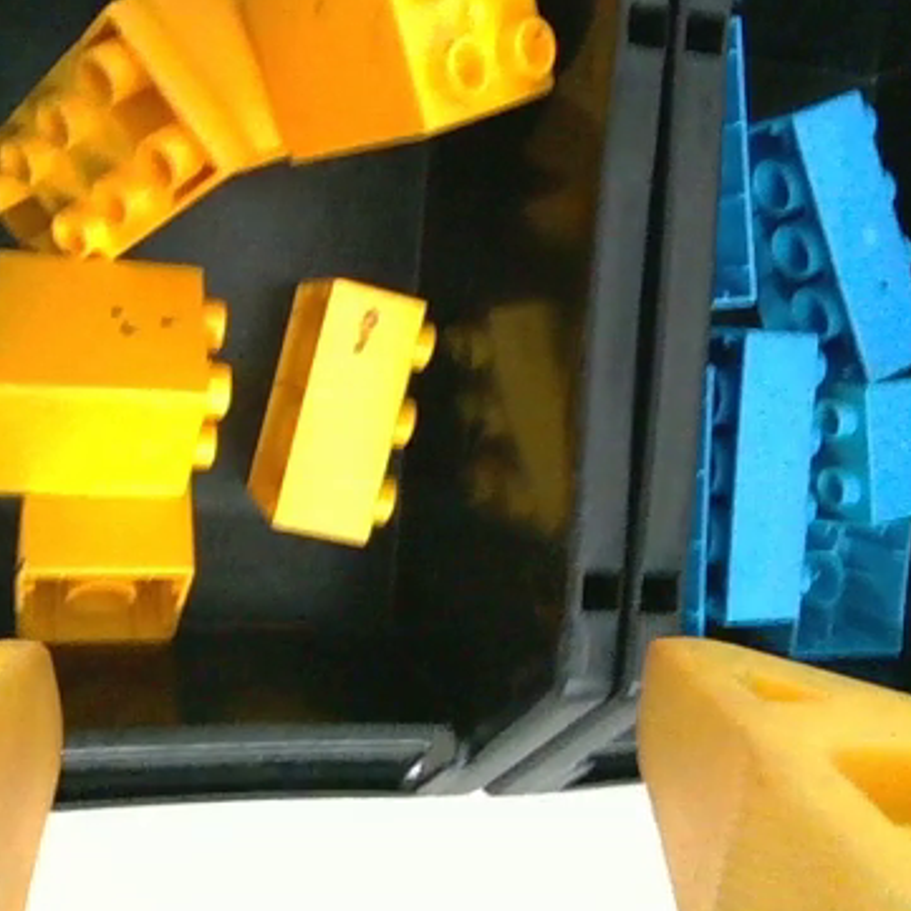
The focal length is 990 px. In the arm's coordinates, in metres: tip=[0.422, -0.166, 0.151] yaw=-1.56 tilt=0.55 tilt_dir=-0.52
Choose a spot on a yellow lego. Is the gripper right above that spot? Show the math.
Yellow lego: at (339, 417)
Spot straight below the gripper: (186, 514)
Gap right in the picture: about 0.028 m
Gap up in the picture: about 0.018 m
Picture right, in the arm's axes = (cos(yaw), sin(yaw)) = (cos(-1.56), sin(-1.56)) = (0.011, -1.000)
Picture up, in the arm's axes = (-sin(yaw), cos(yaw)) = (1.000, 0.011)
Move = gap right * picture right + gap up * picture up = 0.028 * (0.011, -1.000) + 0.018 * (1.000, 0.011) = (0.018, -0.028) m
New position = tip + move = (0.422, -0.166) + (0.018, -0.028) = (0.440, -0.194) m
Length of the move = sqrt(0.018^2 + (-0.028)^2) = 0.033 m
Lined up (within 0.02 m)? 0.033 >= 0.02, so no
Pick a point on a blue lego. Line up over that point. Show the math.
Blue lego: at (834, 248)
Spot straight below the gripper: (186, 514)
Gap right in the picture: about 0.142 m
Gap up in the picture: about 0.051 m
Picture right, in the arm's axes = (cos(yaw), sin(yaw)) = (cos(-1.56), sin(-1.56)) = (0.011, -1.000)
Picture up, in the arm's axes = (-sin(yaw), cos(yaw)) = (1.000, 0.011)
Move = gap right * picture right + gap up * picture up = 0.142 * (0.011, -1.000) + 0.051 * (1.000, 0.011) = (0.053, -0.141) m
New position = tip + move = (0.422, -0.166) + (0.053, -0.141) = (0.475, -0.307) m
Length of the move = sqrt(0.053^2 + (-0.141)^2) = 0.151 m
Already lined up (within 0.02 m)? 0.151 >= 0.02, so no
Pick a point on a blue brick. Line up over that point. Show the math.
Blue brick: at (876, 430)
Spot straight below the gripper: (186, 514)
Gap right in the picture: about 0.154 m
Gap up in the picture: about 0.010 m
Picture right, in the arm's axes = (cos(yaw), sin(yaw)) = (cos(-1.56), sin(-1.56)) = (0.011, -1.000)
Picture up, in the arm's axes = (-sin(yaw), cos(yaw)) = (1.000, 0.011)
Move = gap right * picture right + gap up * picture up = 0.154 * (0.011, -1.000) + 0.010 * (1.000, 0.011) = (0.012, -0.154) m
New position = tip + move = (0.422, -0.166) + (0.012, -0.154) = (0.434, -0.320) m
Length of the move = sqrt(0.012^2 + (-0.154)^2) = 0.154 m
Already lined up (within 0.02 m)? 0.154 >= 0.02, so no
